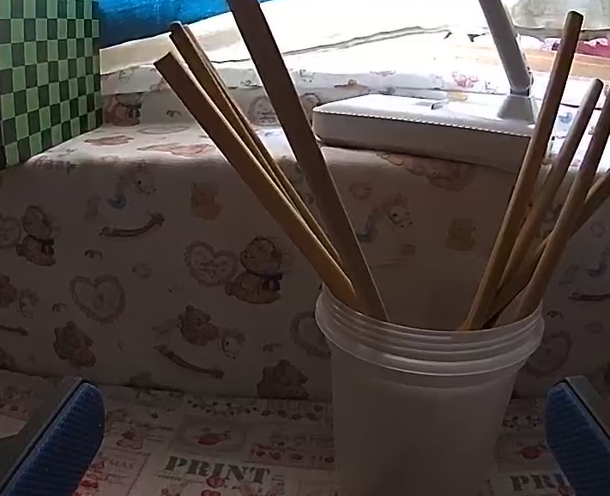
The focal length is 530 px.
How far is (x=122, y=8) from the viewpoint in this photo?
360 millimetres

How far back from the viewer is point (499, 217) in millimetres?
258

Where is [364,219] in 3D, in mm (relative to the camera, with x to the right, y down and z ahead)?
(30, -14, 266)

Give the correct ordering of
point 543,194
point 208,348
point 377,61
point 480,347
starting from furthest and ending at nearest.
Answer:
point 377,61
point 208,348
point 543,194
point 480,347

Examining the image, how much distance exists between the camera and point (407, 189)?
25.9 centimetres

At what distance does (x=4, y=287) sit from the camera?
294 mm

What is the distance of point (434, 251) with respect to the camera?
0.269 m

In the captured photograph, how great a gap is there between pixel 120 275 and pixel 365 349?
158 millimetres

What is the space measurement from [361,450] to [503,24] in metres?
0.220

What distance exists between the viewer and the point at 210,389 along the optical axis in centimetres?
30.9

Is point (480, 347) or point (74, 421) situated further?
point (480, 347)

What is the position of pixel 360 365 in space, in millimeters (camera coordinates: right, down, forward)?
(21, 44, 195)

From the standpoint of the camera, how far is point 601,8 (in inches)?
8.49

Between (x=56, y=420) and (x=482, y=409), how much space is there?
0.164 meters

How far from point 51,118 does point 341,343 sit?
0.222 metres

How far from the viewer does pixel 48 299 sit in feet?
0.963

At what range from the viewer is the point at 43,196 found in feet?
0.886

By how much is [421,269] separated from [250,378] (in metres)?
0.118

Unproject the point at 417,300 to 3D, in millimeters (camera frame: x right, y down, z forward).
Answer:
(60, 28, 277)

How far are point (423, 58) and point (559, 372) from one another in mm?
231

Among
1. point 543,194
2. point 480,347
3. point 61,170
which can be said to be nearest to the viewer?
point 480,347

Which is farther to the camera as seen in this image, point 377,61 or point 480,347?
point 377,61

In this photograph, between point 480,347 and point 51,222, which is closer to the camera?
point 480,347
